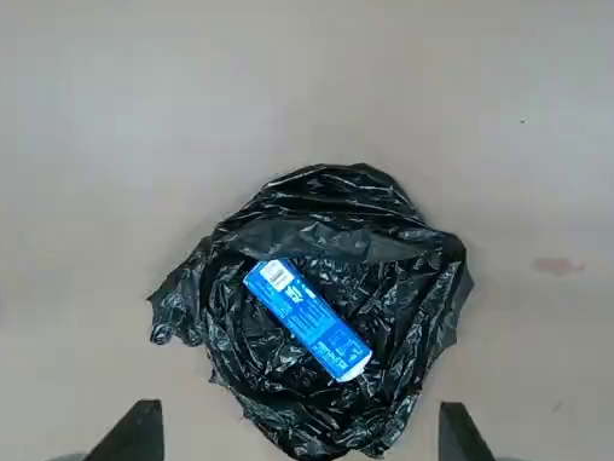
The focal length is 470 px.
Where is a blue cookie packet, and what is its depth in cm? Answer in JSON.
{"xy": [310, 321], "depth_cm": 57.2}
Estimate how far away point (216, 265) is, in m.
0.587
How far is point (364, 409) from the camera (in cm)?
63.3
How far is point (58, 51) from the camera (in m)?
0.569
